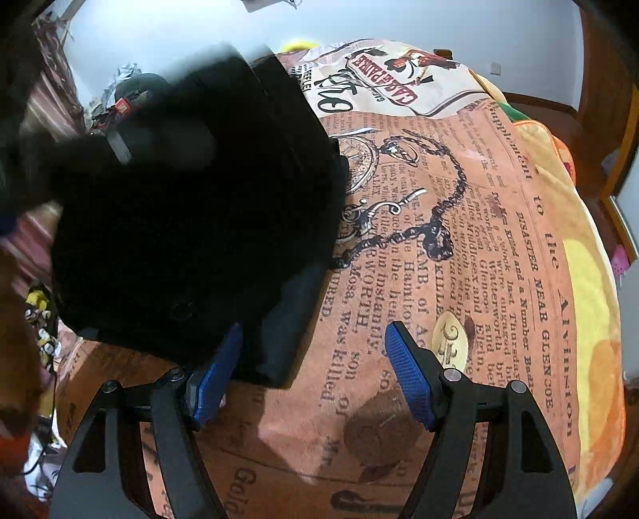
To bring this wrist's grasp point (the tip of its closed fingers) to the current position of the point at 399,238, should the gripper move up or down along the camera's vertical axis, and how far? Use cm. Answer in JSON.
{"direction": "up", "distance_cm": 5.5}

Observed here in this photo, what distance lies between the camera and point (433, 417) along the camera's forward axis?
57mm

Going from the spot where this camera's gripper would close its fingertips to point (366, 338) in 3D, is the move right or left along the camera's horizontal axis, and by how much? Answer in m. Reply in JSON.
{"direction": "right", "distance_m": 0.026}

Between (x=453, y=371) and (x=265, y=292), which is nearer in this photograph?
(x=453, y=371)

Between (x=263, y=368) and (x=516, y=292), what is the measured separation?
178 mm

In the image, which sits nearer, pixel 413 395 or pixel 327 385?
pixel 413 395

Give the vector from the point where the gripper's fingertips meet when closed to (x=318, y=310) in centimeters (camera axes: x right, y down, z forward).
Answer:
(0.2, -1.2, 0.5)

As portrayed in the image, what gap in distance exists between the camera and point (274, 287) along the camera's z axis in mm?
132

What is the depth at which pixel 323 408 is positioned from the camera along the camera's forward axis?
96 mm

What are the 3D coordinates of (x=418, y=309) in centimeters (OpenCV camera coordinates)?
(5.7, 2.4, 12.4)

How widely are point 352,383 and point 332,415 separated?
0.018 meters

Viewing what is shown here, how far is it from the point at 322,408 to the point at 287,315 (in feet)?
0.167

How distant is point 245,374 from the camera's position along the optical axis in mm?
106

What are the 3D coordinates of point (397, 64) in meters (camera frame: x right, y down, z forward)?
(0.166, -0.396, 0.346)

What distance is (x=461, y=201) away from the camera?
7.13 inches

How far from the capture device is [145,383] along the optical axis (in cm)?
10.5

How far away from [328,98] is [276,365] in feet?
1.278

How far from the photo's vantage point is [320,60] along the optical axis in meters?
0.498

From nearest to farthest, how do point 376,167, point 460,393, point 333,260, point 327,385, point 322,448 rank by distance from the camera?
1. point 460,393
2. point 322,448
3. point 327,385
4. point 333,260
5. point 376,167

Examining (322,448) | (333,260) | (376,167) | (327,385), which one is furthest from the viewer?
(376,167)

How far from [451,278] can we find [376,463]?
4.43 inches

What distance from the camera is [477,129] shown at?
0.761 feet

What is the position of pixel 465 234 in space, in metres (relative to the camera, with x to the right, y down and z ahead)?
(0.115, -0.023, 0.161)

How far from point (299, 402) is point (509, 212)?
0.753 feet

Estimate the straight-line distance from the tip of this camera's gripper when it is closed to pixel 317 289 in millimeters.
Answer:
26

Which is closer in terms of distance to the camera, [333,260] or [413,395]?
[413,395]

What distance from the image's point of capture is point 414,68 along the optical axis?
1.053 feet
